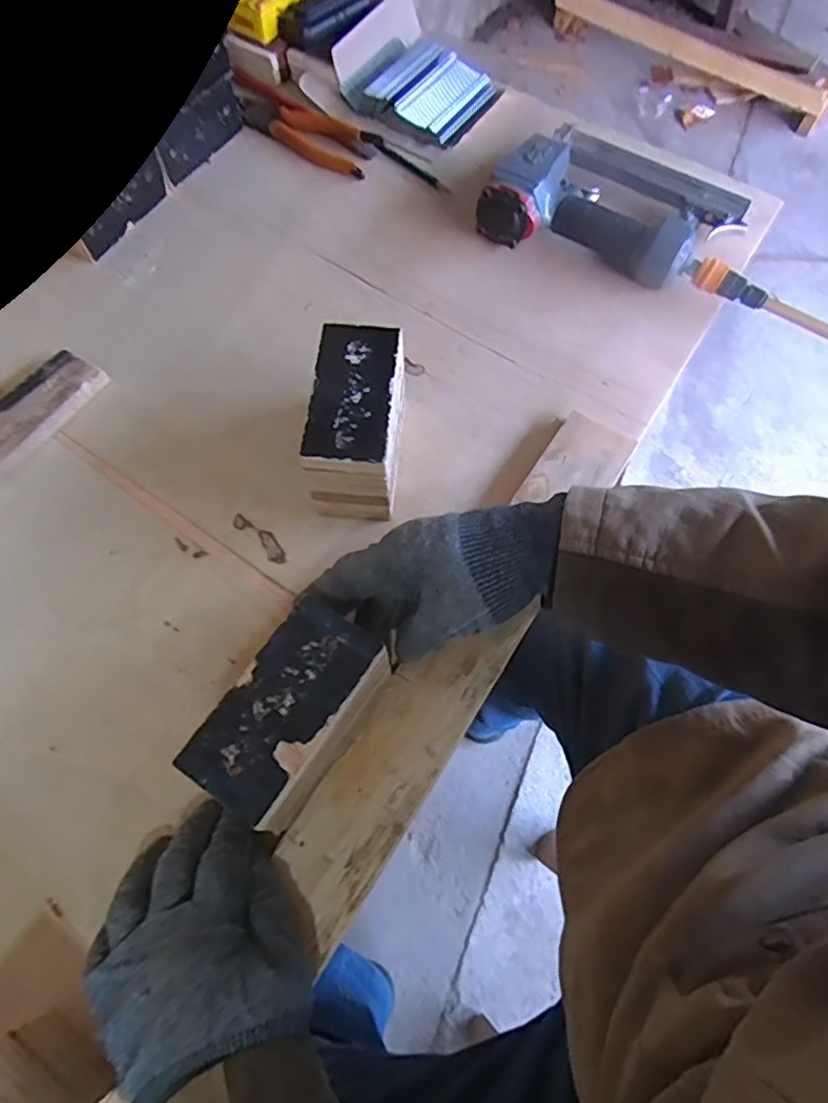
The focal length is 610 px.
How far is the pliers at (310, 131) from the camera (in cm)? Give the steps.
Opposite edges: (237, 95), (371, 157)
True size across the line of sight ≈ 15.9 cm
Size in the image = √((371 − 237)² + (157 − 95)²) = 148 px
Depth = focal length × true size / size in the image = 610 × 15.9 / 148 = 65.5 cm
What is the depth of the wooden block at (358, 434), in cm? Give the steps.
Opposite edges: (362, 324), (342, 517)
True size across the line of sight ≈ 15.0 cm
Size in the image = √((362 − 342)² + (517 − 324)²) = 194 px
Depth = focal length × true size / size in the image = 610 × 15.0 / 194 = 47.2 cm
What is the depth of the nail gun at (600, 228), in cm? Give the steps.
Opposite edges: (477, 230), (748, 200)
True size across the line of sight ≈ 26.2 cm
Size in the image = √((748 − 477)² + (230 − 200)²) = 273 px
Depth = focal length × true size / size in the image = 610 × 26.2 / 273 = 58.5 cm
